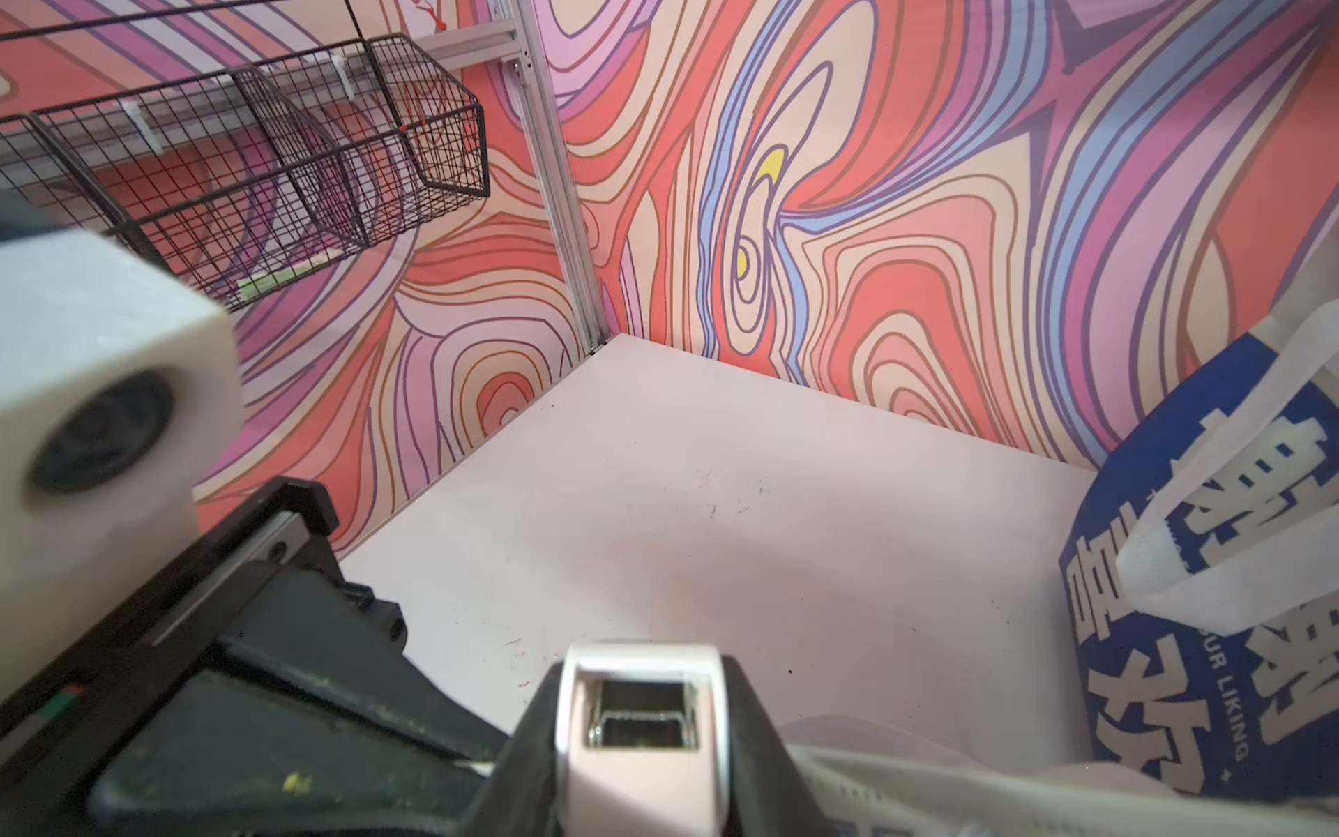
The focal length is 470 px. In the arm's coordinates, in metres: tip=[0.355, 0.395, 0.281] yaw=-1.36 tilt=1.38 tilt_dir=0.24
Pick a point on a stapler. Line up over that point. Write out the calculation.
Stapler: at (641, 790)
Going straight down, the gripper lands at: (650, 685)
Error right in the picture: about -0.001 m
Error up in the picture: about -0.018 m
Picture right, in the arm's axes = (cos(yaw), sin(yaw)) = (cos(-1.36), sin(-1.36)) = (0.209, -0.978)
Picture up, in the arm's axes = (-sin(yaw), cos(yaw)) = (0.978, 0.209)
Move = error right * picture right + error up * picture up = -0.001 * (0.209, -0.978) + (-0.018) * (0.978, 0.209) = (-0.018, -0.003) m
New position = tip + move = (0.355, 0.395) + (-0.018, -0.003) = (0.337, 0.392) m
Length of the move = sqrt((-0.018)^2 + (-0.003)^2) = 0.018 m
Lined up before the move (within 0.02 m)? 0.018 < 0.02, so yes
